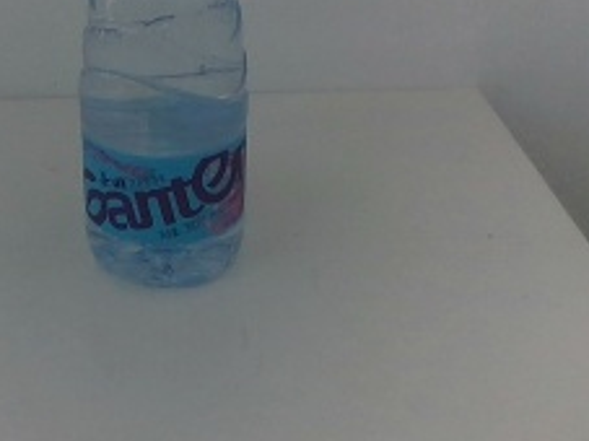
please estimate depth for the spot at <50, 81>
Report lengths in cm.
roughly 62.4 cm
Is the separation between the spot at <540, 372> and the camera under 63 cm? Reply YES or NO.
YES
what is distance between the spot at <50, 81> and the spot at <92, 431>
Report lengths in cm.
roughly 28.7 cm
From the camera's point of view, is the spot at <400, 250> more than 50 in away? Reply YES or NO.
NO
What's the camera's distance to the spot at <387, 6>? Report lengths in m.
roughly 0.628 m
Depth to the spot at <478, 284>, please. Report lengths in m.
roughly 0.482 m
